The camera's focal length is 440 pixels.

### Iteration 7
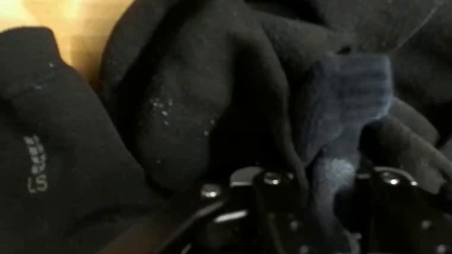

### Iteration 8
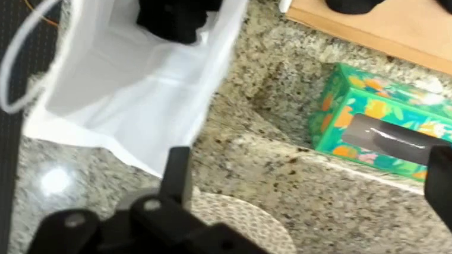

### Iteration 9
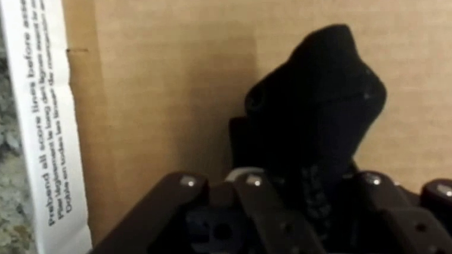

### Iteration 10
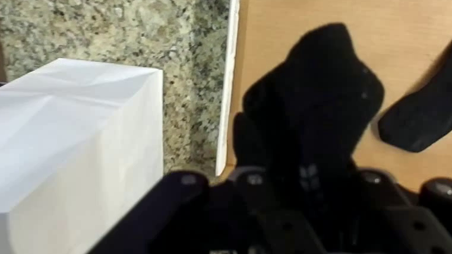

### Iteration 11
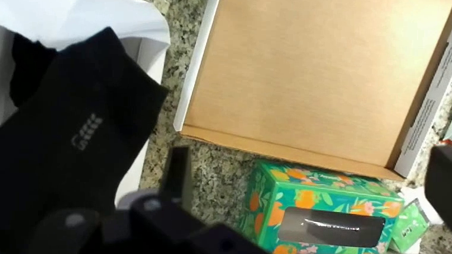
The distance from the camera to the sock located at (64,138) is 25cm.
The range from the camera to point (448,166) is 14cm.
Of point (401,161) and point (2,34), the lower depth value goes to point (2,34).
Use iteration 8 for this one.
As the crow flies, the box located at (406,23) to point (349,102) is 16cm.
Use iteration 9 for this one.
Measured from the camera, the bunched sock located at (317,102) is 12cm away.
